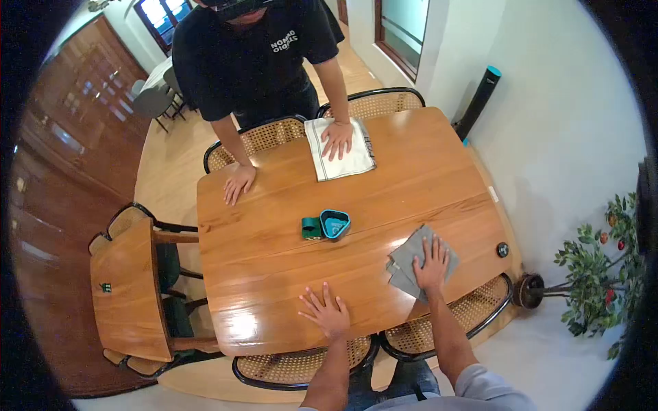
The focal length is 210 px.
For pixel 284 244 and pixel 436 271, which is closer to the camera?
pixel 436 271

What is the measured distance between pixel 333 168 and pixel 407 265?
1.381 feet

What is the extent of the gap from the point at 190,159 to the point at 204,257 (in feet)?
5.497

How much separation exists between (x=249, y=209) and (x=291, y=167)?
22.6 cm

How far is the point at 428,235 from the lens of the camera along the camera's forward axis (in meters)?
0.645

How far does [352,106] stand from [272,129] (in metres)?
0.367

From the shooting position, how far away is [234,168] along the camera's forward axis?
2.677 ft

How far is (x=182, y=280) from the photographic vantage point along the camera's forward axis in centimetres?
135.5

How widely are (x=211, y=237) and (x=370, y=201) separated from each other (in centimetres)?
62.2

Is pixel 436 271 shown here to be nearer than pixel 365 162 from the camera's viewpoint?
Yes

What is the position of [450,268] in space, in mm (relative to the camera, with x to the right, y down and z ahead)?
(397, 196, 599)

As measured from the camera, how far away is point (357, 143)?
78.5 centimetres

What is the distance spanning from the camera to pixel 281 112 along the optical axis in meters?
0.834

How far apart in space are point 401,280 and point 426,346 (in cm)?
24.5

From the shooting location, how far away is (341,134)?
0.785 metres

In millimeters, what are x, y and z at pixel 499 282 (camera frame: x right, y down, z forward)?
(638, 273, 567)

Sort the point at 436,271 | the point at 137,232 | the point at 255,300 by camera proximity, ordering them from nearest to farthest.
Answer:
the point at 436,271
the point at 255,300
the point at 137,232

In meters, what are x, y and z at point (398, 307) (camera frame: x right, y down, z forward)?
(0.216, 0.307, 0.591)

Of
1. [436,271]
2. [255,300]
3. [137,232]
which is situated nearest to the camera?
[436,271]

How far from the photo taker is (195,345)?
0.897 metres

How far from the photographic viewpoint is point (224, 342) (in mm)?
634

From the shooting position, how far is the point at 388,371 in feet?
3.685
